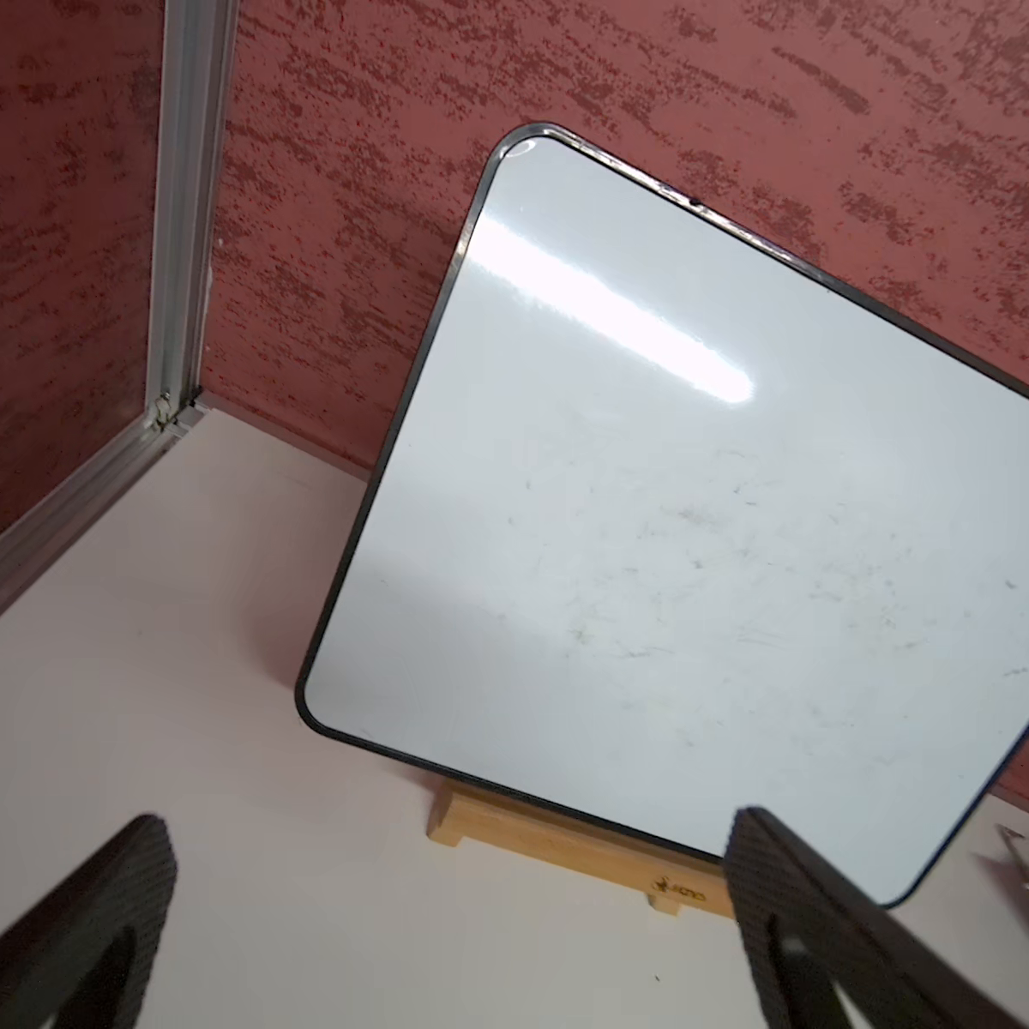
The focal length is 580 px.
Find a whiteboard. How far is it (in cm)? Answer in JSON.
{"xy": [737, 534], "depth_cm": 29.6}
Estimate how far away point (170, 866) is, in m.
0.10
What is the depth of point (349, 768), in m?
0.36
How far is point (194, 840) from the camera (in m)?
0.30
